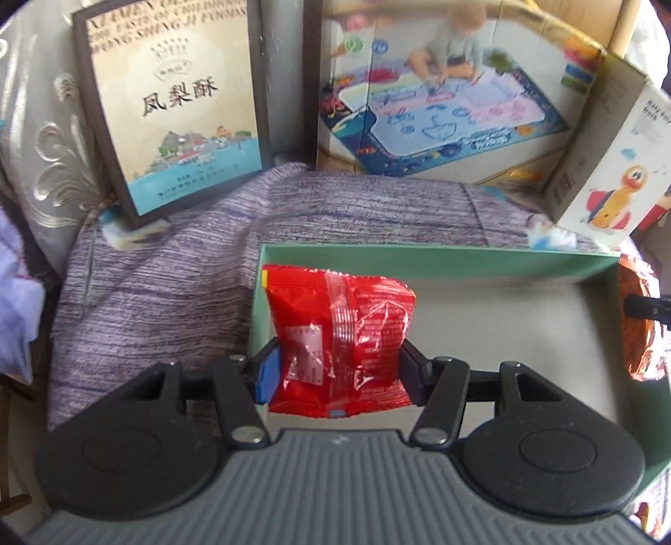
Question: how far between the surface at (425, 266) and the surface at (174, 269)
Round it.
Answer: About 21 cm

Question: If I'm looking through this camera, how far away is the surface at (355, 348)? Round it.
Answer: About 13 cm

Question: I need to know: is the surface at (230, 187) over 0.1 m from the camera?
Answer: Yep

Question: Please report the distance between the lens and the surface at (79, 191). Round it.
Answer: About 26 cm

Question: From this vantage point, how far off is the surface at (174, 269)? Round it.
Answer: About 24 cm

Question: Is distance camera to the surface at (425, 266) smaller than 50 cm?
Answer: Yep

